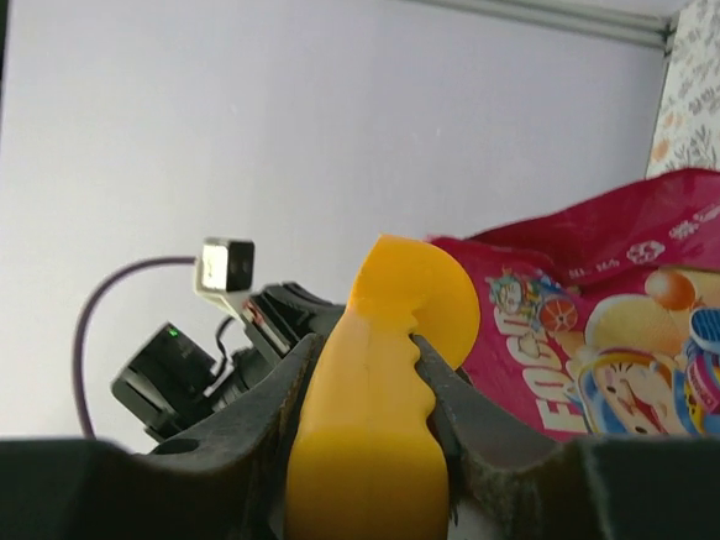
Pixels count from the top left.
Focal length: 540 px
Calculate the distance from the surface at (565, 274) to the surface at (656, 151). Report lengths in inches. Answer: 19.4 in or so.
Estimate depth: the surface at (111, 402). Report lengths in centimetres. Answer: Estimated at 82.4 cm.
